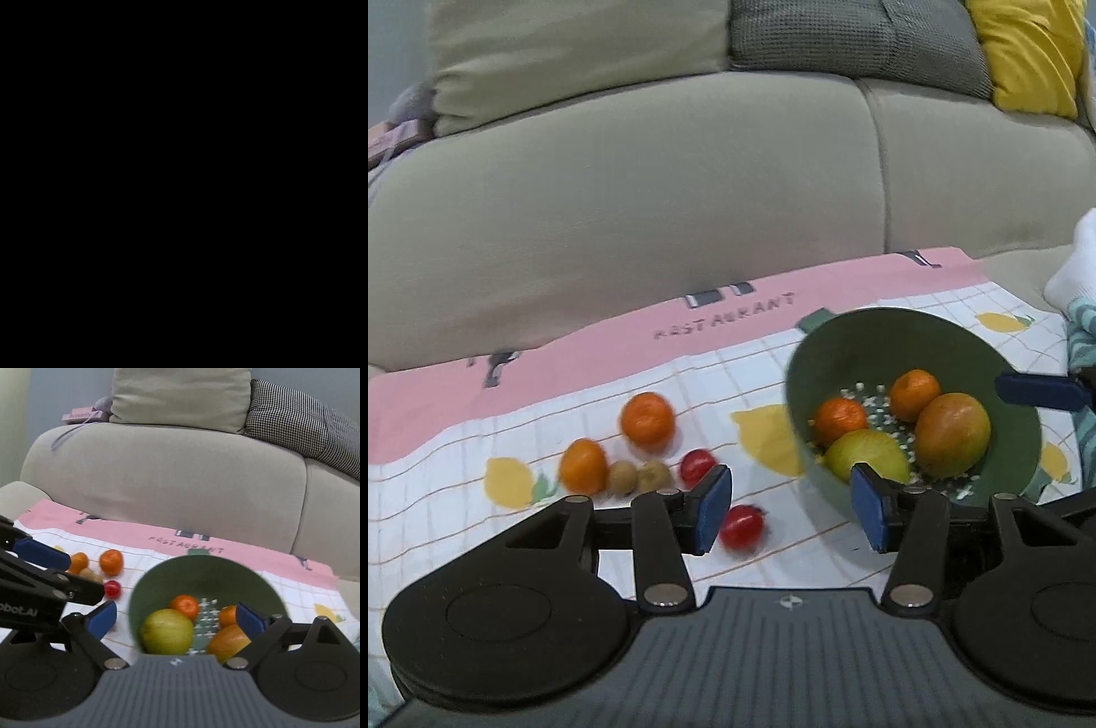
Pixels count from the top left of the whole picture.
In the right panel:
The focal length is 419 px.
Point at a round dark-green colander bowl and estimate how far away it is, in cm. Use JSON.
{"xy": [906, 342], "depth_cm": 36.2}
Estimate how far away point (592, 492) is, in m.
0.287
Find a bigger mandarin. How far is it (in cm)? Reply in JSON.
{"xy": [647, 422], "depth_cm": 31.0}
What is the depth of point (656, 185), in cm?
44.4
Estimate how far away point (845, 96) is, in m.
0.505
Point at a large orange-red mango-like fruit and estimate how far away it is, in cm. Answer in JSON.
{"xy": [953, 435], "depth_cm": 30.1}
